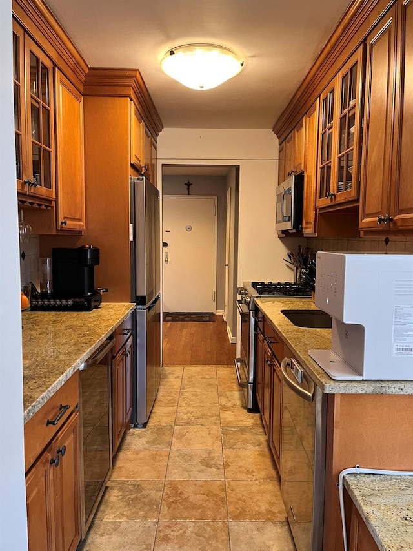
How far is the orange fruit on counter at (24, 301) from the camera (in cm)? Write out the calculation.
Edge pixels: (22, 291), (22, 310)
True size ≈ 10.8 cm
Size in the image = 310 − 291 = 19 px
Focal length ≈ 400 px
Depth = focal length × true size / size in the image = 400 × 10.8 / 19 = 227.4 cm
